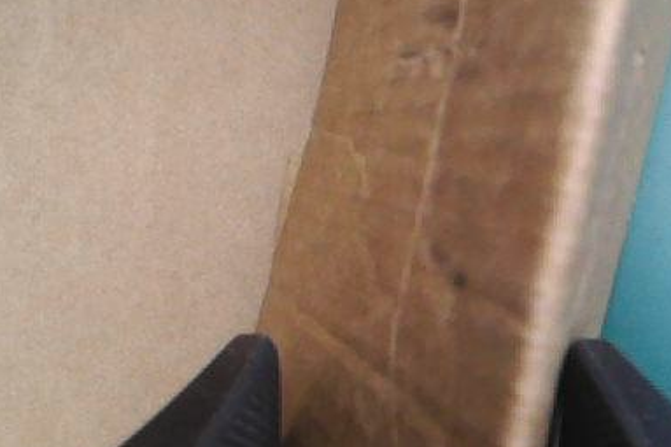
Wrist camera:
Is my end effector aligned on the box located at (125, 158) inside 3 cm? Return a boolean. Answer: False
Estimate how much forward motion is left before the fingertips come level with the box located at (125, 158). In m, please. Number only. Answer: 0.085
